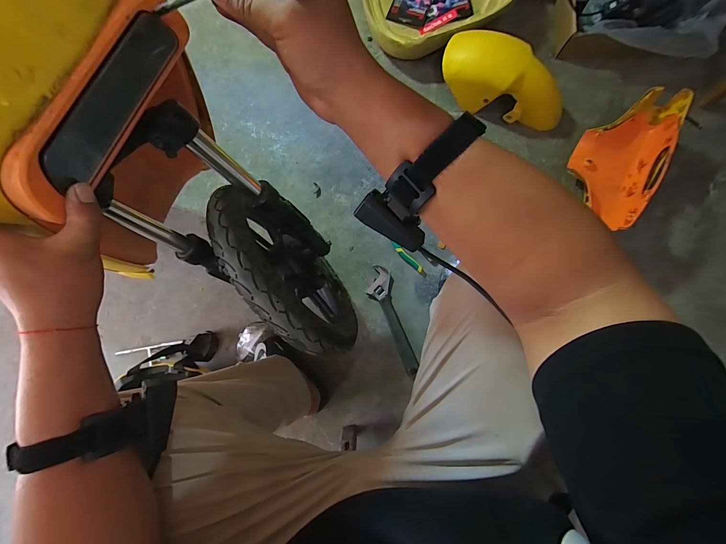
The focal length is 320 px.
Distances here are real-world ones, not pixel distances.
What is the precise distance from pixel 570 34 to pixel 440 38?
13.11 inches

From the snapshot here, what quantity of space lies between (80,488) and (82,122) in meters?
0.302

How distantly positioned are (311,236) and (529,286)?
0.429 m

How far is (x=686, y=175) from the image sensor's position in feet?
2.753

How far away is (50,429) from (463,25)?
107.2cm

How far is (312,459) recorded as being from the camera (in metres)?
0.435

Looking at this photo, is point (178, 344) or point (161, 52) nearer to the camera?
point (161, 52)

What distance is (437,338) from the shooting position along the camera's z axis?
0.375m

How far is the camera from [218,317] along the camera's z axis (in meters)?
0.851

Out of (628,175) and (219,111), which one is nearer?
(628,175)

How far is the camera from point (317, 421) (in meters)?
0.805

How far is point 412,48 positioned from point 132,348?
3.532 feet

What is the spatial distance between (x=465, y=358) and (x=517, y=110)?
0.750 metres

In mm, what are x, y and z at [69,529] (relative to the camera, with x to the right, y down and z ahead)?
(-236, 208, 254)

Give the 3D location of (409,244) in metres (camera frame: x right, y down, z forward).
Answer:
(0.044, -0.026, 0.300)

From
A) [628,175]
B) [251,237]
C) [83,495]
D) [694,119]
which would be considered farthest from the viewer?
[694,119]

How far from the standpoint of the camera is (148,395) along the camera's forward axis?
1.054 feet

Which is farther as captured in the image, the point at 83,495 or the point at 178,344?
the point at 178,344

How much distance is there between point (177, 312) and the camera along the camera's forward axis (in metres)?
0.862

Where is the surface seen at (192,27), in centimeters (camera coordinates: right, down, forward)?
(-48.5, -69.4, 90.0)

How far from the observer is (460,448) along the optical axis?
13.51 inches

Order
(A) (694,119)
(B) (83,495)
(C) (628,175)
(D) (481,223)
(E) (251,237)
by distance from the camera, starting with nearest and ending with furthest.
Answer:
(D) (481,223) → (B) (83,495) → (E) (251,237) → (C) (628,175) → (A) (694,119)

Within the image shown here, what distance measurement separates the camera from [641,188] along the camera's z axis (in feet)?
2.348
